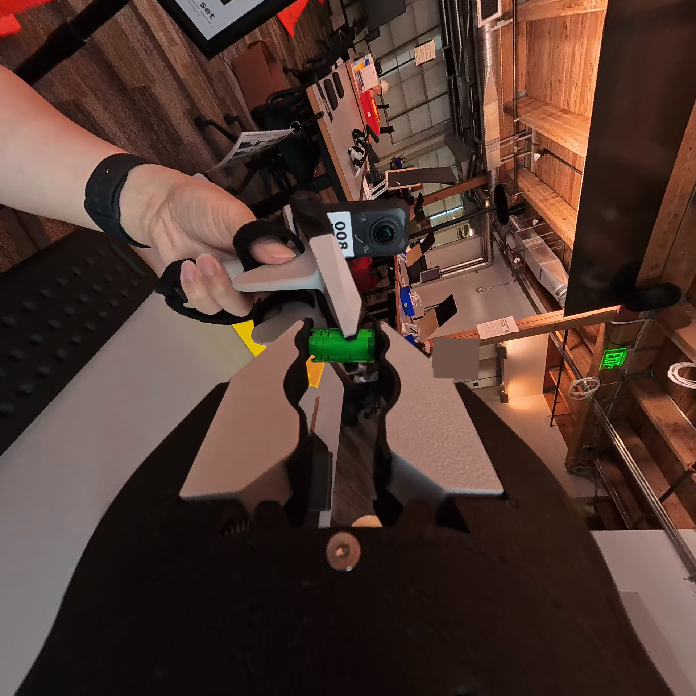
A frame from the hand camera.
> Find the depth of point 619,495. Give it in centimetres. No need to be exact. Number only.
497
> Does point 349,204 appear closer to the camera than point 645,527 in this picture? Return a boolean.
True
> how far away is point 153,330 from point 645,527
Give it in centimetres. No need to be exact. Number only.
652
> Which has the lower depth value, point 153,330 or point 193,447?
point 193,447
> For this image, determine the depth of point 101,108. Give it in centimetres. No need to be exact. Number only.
119
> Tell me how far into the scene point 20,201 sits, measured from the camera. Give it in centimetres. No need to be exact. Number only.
23
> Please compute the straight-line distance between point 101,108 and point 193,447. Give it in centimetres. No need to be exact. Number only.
179
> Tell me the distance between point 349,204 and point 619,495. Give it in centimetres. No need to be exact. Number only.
711
